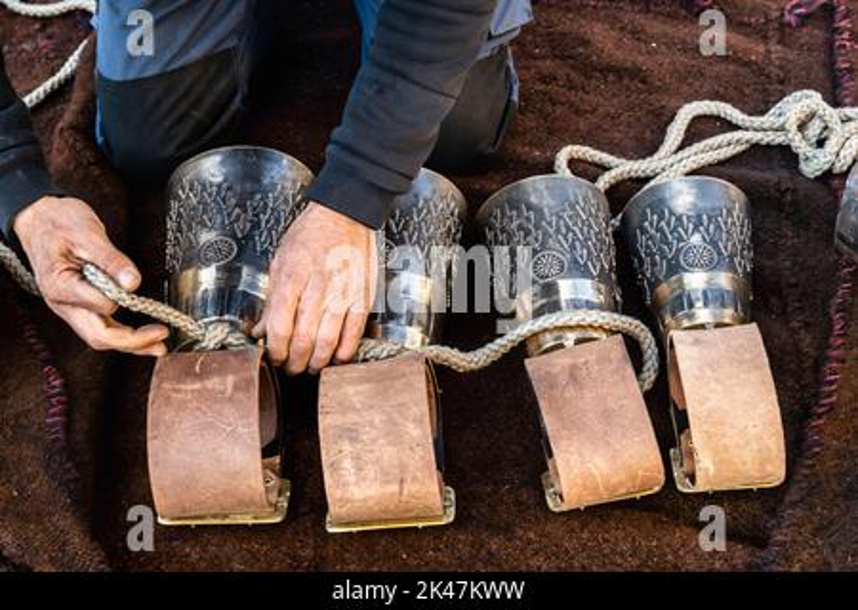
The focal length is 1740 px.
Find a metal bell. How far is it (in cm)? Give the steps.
Pixel: (399, 387)
Edges: (368, 528), (429, 174)
Apparent size = √((429 - 368)² + (528 - 174)²) = 359 px
Physical size ≈ 37.9 cm
Distance = focal length × physical size / apparent size = 1740 × 37.9 / 359 = 183.7 cm
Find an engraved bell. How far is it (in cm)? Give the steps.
Pixel: (229, 231)
Edges: (189, 347), (256, 147)
Apparent size = √((256 - 189)² + (347 - 147)²) = 211 px
Physical size ≈ 24.0 cm
Distance = focal length × physical size / apparent size = 1740 × 24.0 / 211 = 197.9 cm
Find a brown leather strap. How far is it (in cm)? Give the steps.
Pixel: (210, 435)
Edges: (208, 515), (212, 353)
Apparent size = √((212 - 208)² + (515 - 353)²) = 162 px
Physical size ≈ 16.9 cm
Distance = focal length × physical size / apparent size = 1740 × 16.9 / 162 = 181.5 cm
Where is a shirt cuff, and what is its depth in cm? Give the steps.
Pixel: (351, 195)
Edges: (317, 178), (389, 214)
Apparent size = √((389 - 317)² + (214 - 178)²) = 80 px
Physical size ≈ 8.7 cm
Distance = focal length × physical size / apparent size = 1740 × 8.7 / 80 = 189.2 cm
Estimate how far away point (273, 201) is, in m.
2.00
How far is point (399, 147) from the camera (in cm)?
186.4
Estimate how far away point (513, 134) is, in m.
2.35
